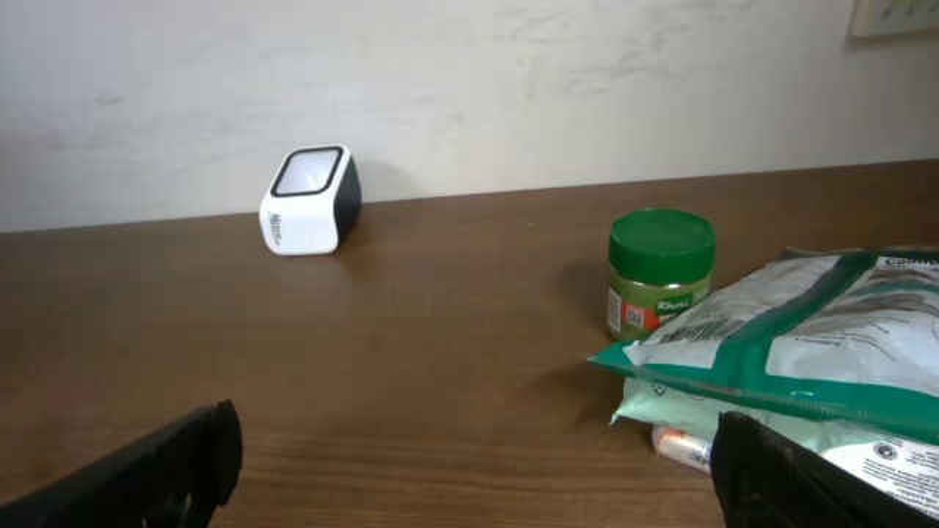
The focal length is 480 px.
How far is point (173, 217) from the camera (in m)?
0.708
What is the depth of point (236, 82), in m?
0.590
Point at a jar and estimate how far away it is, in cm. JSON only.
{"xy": [663, 239], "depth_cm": 30.6}
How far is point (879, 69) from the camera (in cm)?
50.9
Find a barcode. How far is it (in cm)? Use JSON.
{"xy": [712, 330], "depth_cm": 23.2}
